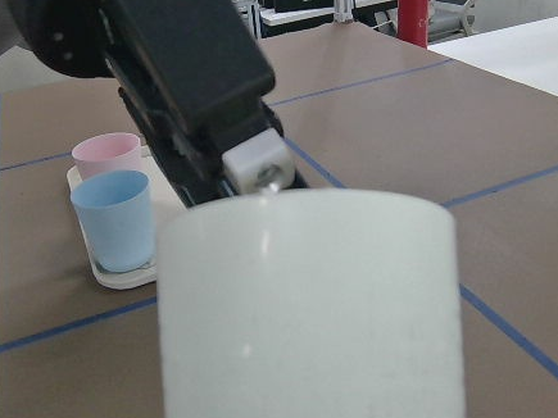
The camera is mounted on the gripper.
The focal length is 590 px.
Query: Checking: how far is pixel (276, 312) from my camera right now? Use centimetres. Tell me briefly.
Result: 13.1 cm or so.
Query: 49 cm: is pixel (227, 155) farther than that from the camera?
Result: nope
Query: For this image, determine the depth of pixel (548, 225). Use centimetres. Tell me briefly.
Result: Close to 60.3 cm.
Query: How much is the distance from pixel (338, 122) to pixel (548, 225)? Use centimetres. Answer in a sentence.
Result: I'd say 35.9 cm.
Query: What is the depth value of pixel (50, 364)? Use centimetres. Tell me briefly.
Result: 49.7 cm, roughly.
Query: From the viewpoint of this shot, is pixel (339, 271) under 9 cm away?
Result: nope
